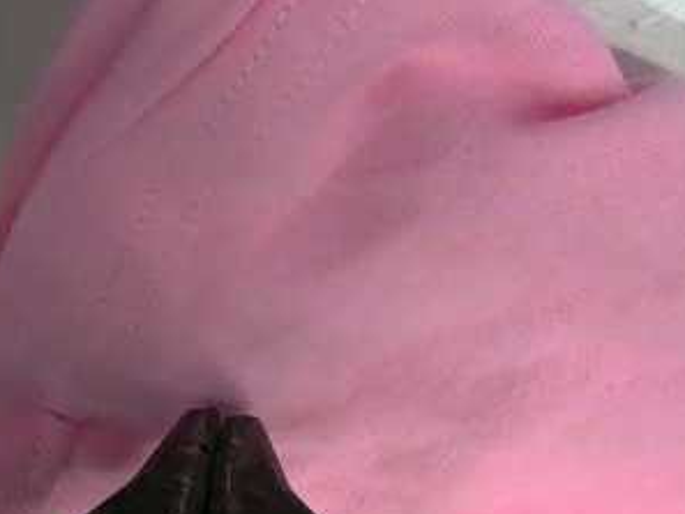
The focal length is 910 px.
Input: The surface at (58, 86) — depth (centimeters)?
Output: 12.2 centimeters
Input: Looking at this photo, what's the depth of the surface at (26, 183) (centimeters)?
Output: 12.9 centimeters
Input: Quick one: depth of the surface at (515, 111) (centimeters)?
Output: 12.9 centimeters
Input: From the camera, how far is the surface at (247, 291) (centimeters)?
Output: 13.7 centimeters
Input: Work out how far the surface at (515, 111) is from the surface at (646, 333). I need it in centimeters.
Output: 4.4 centimeters
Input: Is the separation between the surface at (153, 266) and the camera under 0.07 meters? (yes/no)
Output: No
